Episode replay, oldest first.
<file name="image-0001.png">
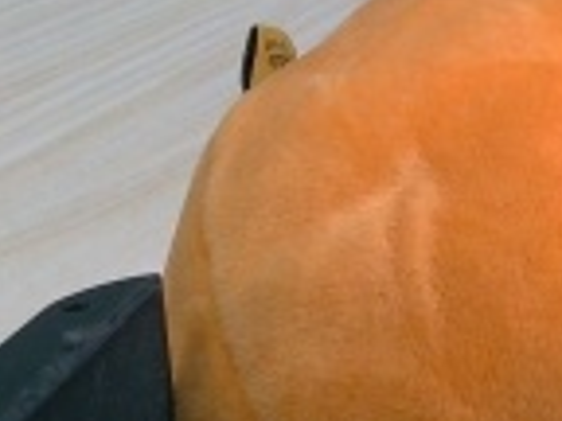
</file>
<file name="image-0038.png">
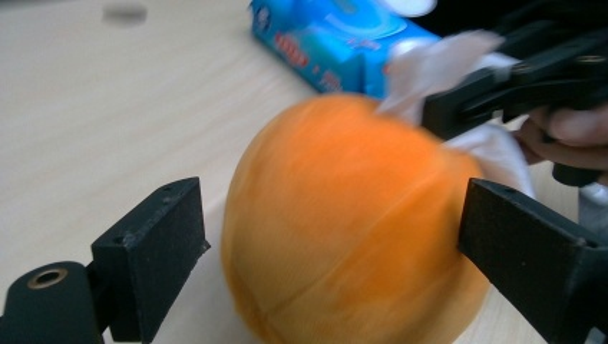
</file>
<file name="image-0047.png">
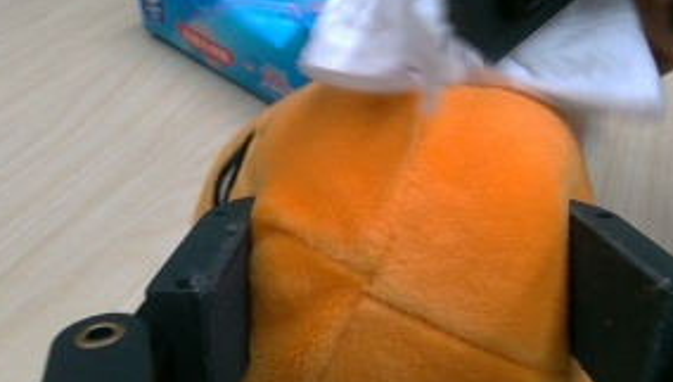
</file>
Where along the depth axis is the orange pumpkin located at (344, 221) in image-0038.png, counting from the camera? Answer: Around 9.9 cm.
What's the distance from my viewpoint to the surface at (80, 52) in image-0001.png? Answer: Around 27.1 cm.
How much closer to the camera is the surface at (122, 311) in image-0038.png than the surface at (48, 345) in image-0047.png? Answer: 13.8 cm.
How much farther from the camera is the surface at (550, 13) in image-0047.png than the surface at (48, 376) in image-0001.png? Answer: 3.1 cm.
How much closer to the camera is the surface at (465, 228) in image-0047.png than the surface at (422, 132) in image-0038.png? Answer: 3.4 cm.
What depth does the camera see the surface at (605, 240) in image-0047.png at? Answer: Around 7.8 cm.
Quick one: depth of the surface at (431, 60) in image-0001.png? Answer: Around 9.0 cm.
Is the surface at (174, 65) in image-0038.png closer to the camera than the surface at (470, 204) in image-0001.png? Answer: No.
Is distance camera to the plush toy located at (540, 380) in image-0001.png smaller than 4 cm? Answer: No.
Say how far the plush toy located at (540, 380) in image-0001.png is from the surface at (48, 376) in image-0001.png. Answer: Around 4.2 cm.
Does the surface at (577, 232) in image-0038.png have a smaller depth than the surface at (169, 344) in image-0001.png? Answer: Yes.
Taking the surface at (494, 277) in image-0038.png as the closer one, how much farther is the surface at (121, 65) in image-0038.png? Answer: Around 21.9 cm.
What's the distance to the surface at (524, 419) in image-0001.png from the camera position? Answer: Around 7.1 cm.
